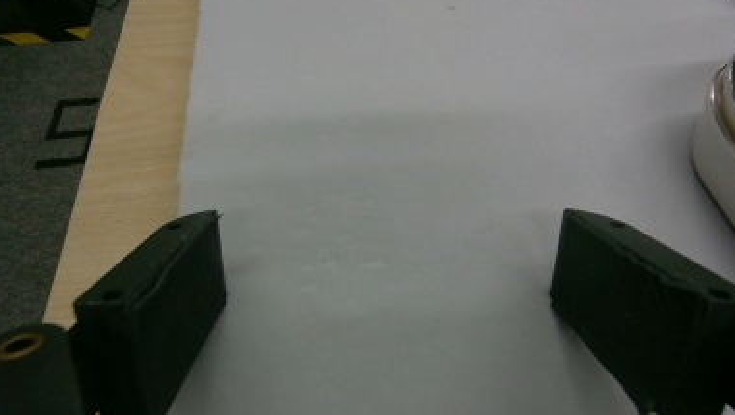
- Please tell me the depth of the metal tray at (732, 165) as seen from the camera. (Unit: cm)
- About 10.3 cm
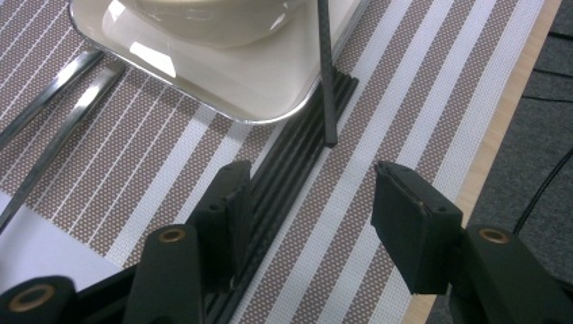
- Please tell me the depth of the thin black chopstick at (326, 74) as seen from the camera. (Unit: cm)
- About 15.0 cm
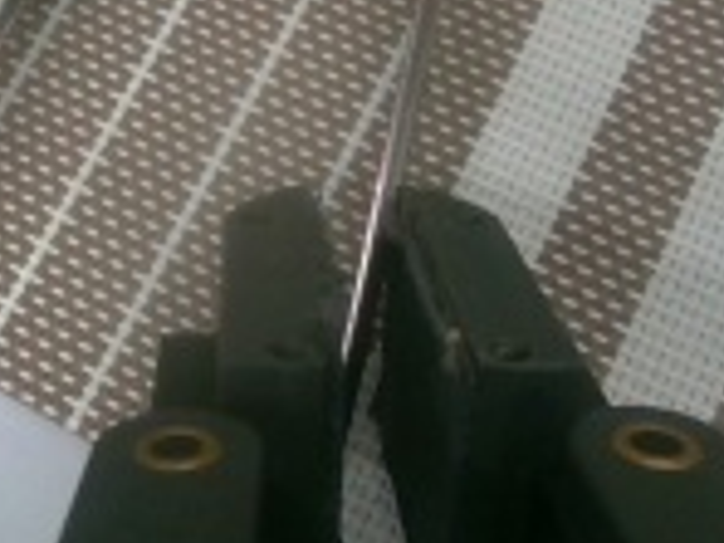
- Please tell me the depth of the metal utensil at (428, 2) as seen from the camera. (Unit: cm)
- About 12.1 cm
